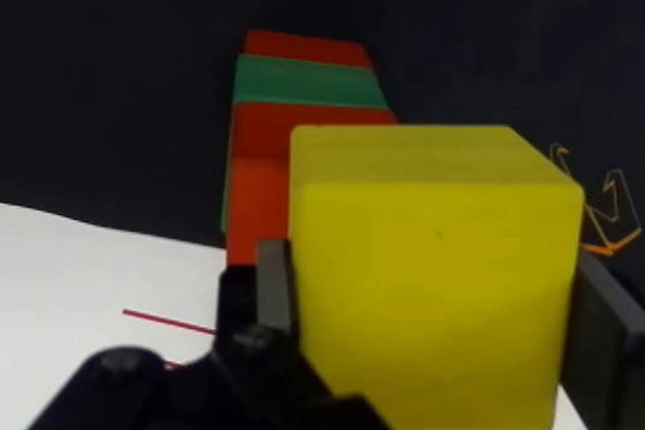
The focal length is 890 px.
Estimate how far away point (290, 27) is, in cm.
36.8
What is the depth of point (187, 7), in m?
0.364
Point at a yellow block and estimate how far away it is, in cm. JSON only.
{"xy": [433, 207], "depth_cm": 15.3}
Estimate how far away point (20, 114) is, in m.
0.384
